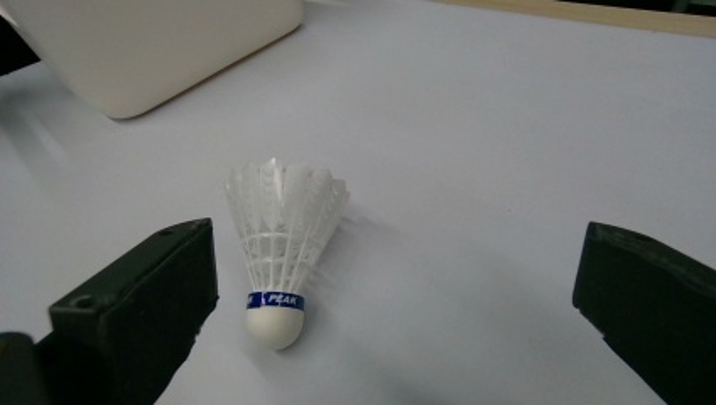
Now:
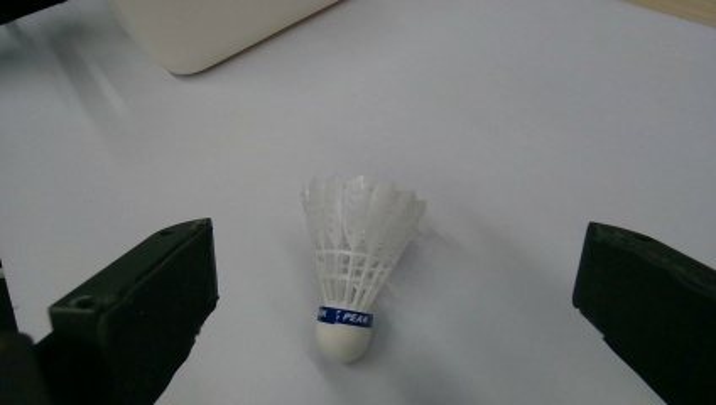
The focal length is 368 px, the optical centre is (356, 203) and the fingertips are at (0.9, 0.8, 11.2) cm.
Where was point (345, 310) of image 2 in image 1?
[271, 291]
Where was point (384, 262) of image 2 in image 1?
[307, 241]
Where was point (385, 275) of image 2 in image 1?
[313, 258]
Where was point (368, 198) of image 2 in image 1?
[283, 178]
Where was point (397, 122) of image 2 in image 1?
[327, 131]
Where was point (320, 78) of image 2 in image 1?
[253, 106]
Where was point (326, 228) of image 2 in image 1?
[246, 215]
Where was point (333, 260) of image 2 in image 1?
[256, 245]
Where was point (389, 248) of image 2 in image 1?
[311, 228]
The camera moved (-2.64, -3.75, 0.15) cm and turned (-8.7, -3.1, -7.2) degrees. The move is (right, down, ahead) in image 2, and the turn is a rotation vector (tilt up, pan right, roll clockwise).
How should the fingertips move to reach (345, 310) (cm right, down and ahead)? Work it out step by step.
In image 1: (271, 291)
Lens distortion: small
Corrected for the turn = (271, 291) rotated by (8.7, 3.1, 7.2) degrees = (287, 223)
Parallax in y = 223 − 310 = -87 px
Pixels from centre = 223 − 203 = 20 px
Depth = (focal length × move down − pixels from centre × move ahead) ÷ parallax = (368 × (-3.75) − 20 × 0.15) ÷ (-87) = (-1380 − 3) ÷ (-87) = -1383 ÷ (-87) = 15.9 cm
Right of the camera = (x − centre x) × depth ÷ focal length = (345 − 356) × 15.9 ÷ 368 = -0.5 cm
Down from the camera = (y − centre y) × depth ÷ focal length = (310 − 203) × 15.9 ÷ 368 = 4.6 cm
Offset = (right, down, depth) − fingertips = (-0.5, 4.6, 15.9) − (0.9, 0.8, 11.2) = (-1.4, 3.8, 4.7) cm
Would closing now pinch that exact spot? no
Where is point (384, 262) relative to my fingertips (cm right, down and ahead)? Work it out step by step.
In image 1: (307, 241)
Lens distortion: small
Corrected for the turn = (307, 241) rotated by (8.7, 3.1, 7.2) degrees = (326, 180)
Parallax in y = 180 − 262 = -82 px
Pixels from centre = 180 − 203 = -23 px
Depth = (focal length × move down − pixels from centre × move ahead) ÷ parallax = (368 × (-3.75) − (-23) × 0.15) ÷ (-82) = (-1380 − (-3.45)) ÷ (-82) = -1376.55 ÷ (-82) = 16.8 cm
Right of the camera = (x − centre x) × depth ÷ focal length = (384 − 356) × 16.8 ÷ 368 = 1.3 cm
Down from the camera = (y − centre y) × depth ÷ focal length = (262 − 203) × 16.8 ÷ 368 = 2.7 cm
Offset = (right, down, depth) − fingertips = (1.3, 2.7, 16.8) − (0.9, 0.8, 11.2) = (0.4, 1.9, 5.6) cm
Would closing now pinch that exact spot? no
